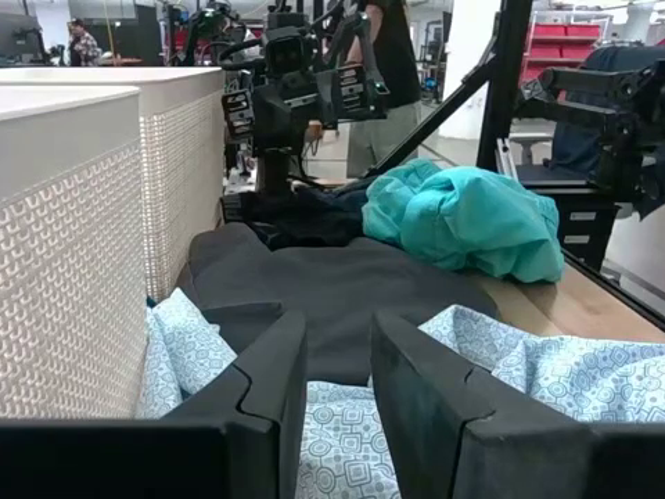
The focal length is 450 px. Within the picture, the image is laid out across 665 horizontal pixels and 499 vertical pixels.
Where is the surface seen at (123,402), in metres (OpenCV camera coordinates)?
(-0.122, 0.090, 0.253)

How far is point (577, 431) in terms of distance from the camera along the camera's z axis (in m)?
0.040

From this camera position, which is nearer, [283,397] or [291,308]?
[283,397]

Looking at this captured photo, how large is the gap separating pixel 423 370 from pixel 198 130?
47.9 cm

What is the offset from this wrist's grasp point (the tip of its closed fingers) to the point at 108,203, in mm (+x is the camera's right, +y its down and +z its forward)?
(-119, -44, 116)

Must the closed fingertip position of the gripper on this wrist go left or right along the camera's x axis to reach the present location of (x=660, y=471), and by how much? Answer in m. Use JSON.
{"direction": "right", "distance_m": 0.024}

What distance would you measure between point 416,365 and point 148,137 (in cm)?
32.8

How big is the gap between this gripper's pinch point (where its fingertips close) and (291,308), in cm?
26.2

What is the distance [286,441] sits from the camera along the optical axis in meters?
0.062

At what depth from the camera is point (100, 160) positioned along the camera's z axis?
0.208 m

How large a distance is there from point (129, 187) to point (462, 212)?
1.023 ft

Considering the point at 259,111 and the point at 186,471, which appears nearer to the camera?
the point at 186,471

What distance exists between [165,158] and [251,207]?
350mm

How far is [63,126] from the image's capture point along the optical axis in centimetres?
16.9

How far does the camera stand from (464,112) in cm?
79.8

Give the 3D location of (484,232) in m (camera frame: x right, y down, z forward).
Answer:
(0.150, -0.017, 0.458)

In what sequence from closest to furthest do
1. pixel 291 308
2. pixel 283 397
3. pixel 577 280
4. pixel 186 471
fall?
pixel 186 471 → pixel 283 397 → pixel 291 308 → pixel 577 280

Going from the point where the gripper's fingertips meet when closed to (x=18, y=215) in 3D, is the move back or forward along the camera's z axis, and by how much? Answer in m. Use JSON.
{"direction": "forward", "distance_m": 0.037}

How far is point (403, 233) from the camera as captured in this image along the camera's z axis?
506mm

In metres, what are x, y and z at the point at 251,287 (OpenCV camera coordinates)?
(-0.071, 0.033, 0.385)

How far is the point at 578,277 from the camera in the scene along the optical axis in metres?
0.540

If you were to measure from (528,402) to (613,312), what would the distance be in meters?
0.484

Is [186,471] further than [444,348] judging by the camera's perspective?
No

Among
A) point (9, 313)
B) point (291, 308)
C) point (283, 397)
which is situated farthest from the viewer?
point (291, 308)

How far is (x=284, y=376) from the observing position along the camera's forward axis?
0.229 ft

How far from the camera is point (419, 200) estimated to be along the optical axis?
0.471m
